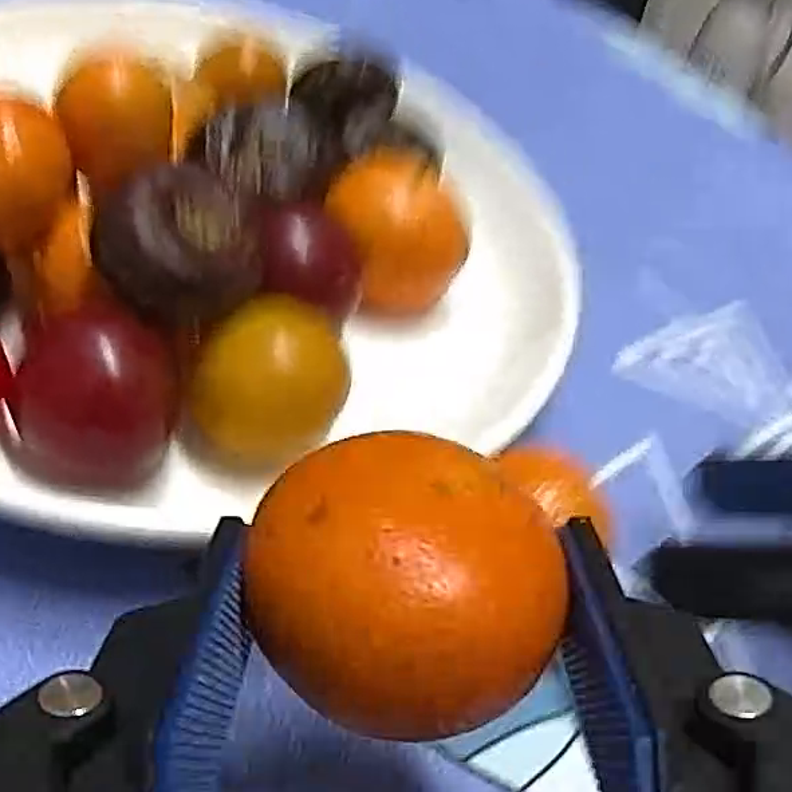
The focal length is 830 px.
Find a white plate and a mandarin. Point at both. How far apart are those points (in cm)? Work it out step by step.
White plate: at (469, 370), depth ≈ 23.6 cm
Mandarin: at (402, 582), depth ≈ 9.5 cm
Difference in the image plane ≈ 2.7 cm
Depth difference = 23.6 - 9.5 = 14.1 cm
Total distance = sqrt(difference in the image plane^2 + depth difference^2) = sqrt(2.7^2 + 14.1^2) = 14.4 cm
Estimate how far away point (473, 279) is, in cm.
27.1
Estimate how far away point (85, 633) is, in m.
0.15
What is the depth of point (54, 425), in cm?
15.6
